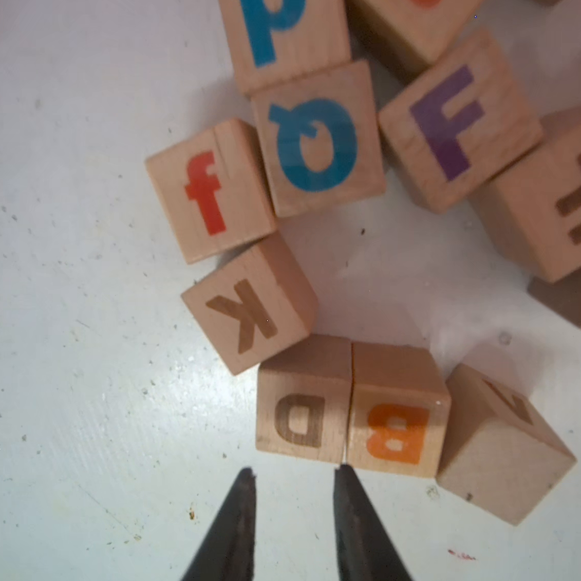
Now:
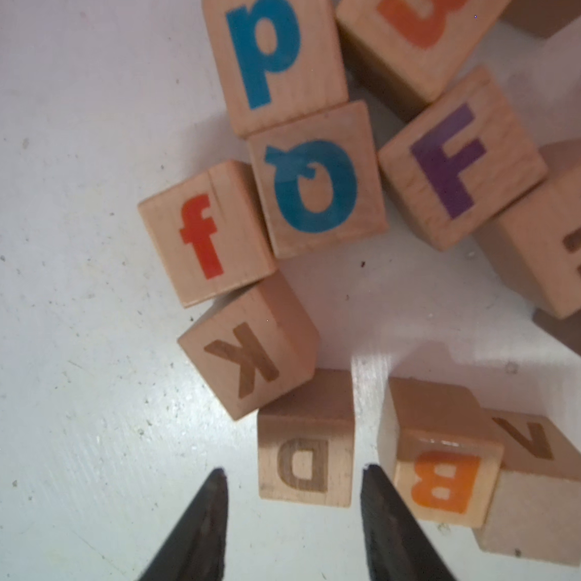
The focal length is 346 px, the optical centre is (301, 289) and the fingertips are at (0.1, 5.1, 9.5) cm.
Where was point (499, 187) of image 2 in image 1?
[495, 150]
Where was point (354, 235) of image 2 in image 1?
[353, 195]
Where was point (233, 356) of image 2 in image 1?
[234, 312]
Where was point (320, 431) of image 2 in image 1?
[317, 389]
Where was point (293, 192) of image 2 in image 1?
[294, 150]
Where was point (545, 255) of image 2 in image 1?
[538, 218]
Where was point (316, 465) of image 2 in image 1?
[311, 421]
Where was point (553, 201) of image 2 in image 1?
[547, 164]
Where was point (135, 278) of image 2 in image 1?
[141, 240]
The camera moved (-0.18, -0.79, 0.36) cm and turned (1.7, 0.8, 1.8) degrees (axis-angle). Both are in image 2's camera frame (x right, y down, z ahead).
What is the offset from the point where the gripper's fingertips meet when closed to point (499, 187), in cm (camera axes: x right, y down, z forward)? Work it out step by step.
In image 1: (495, 150)
Lens distortion: small, but non-square pixels can throw off triangulation
Depth by eye ≈ 8.2 cm
Right of the camera = (x − centre x) × depth ÷ focal length = (499 − 301) × 8.2 ÷ 346 = 4.7 cm
Down from the camera = (y − centre y) × depth ÷ focal length = (187 − 289) × 8.2 ÷ 346 = -2.4 cm
From the fingertips = (right, down, depth) − fingertips = (4.7, -2.4, 8.2) − (0.1, 5.1, 9.5) = (4.6, -7.5, -1.3) cm
Is that point where the fingertips would close? no
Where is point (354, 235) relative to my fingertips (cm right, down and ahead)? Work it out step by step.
In image 1: (353, 195)
Lens distortion: small
With the camera's turn undone = (353, 195) rotated by (-1.7, -0.8, -1.8) degrees = (345, 205)
Disparity in y = 205 − 235 = -30 px
Pixels from centre = 205 − 289 = -84 px
Depth = (focal length × move down − pixels from centre × move ahead) ÷ disparity = (346 × (-0.79) − (-84) × 0.36) ÷ (-30) = (-273.34 − (-30.24)) ÷ (-30) = -243.1 ÷ (-30) = 8.1 cm
Right of the camera = (x − centre x) × depth ÷ focal length = (354 − 301) × 8.1 ÷ 346 = 1.2 cm
Down from the camera = (y − centre y) × depth ÷ focal length = (235 − 289) × 8.1 ÷ 346 = -1.3 cm
From the fingertips = (right, down, depth) − fingertips = (1.2, -1.3, 8.1) − (0.1, 5.1, 9.5) = (1.1, -6.4, -1.4) cm
Is that point where the fingertips would close? no
